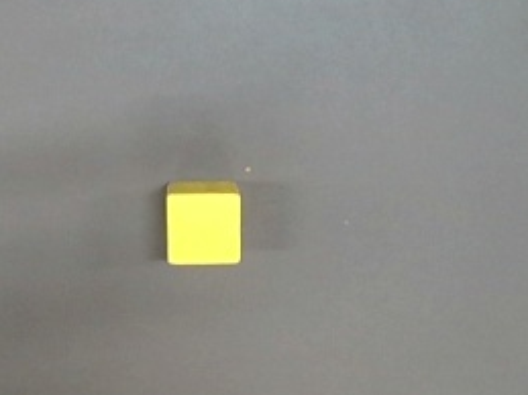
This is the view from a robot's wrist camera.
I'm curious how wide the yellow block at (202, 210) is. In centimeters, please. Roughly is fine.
~5 cm
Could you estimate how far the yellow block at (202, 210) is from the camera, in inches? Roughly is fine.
~21 in
